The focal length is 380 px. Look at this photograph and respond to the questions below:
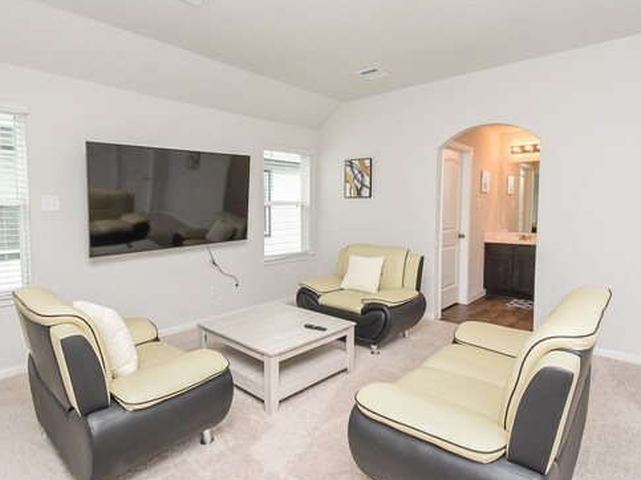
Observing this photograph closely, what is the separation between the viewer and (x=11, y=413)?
7.66ft

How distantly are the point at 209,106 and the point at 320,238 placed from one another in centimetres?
241

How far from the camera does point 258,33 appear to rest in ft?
9.84

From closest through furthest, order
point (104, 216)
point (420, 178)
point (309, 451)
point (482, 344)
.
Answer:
point (309, 451), point (482, 344), point (104, 216), point (420, 178)

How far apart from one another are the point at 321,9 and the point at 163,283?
9.35 feet

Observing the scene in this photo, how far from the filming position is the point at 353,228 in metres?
5.21

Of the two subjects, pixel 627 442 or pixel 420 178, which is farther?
pixel 420 178

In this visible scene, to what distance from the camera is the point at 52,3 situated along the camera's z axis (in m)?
2.40

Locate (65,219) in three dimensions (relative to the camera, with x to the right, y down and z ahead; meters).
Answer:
(-2.15, -0.17, 3.05)

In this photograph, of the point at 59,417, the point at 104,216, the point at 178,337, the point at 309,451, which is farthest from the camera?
the point at 178,337

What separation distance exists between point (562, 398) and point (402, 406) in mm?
556

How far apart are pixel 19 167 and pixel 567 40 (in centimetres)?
458

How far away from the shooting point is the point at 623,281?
11.7 feet

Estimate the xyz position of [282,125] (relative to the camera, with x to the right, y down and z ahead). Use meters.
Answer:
(-0.51, -1.48, 4.89)

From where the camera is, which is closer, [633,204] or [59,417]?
[59,417]

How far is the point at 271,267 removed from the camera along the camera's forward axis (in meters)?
4.93

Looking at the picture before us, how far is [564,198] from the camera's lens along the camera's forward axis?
376 centimetres

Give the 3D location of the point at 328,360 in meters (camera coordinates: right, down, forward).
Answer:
(0.05, 0.93, 3.03)

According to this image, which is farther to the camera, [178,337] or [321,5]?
[178,337]

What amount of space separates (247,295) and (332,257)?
1407 millimetres

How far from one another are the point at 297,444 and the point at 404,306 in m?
1.76

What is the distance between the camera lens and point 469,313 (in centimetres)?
502

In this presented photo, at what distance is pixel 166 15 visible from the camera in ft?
8.66
